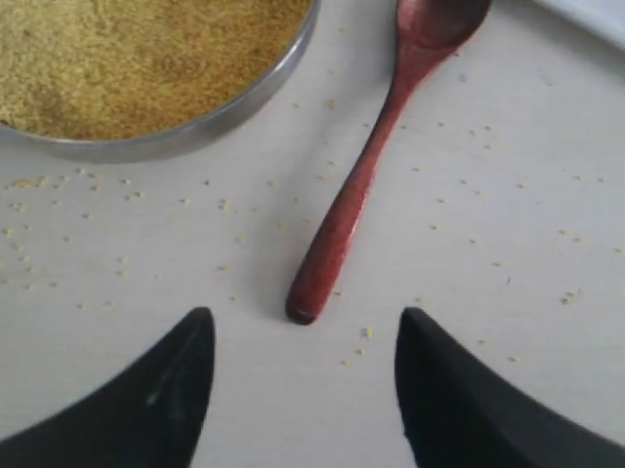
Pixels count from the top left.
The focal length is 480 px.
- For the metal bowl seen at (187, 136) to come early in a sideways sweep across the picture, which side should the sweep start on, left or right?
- left
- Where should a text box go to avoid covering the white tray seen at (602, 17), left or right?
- left
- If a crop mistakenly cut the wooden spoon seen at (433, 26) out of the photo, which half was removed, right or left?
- right
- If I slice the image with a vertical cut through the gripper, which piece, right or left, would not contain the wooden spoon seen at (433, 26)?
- left
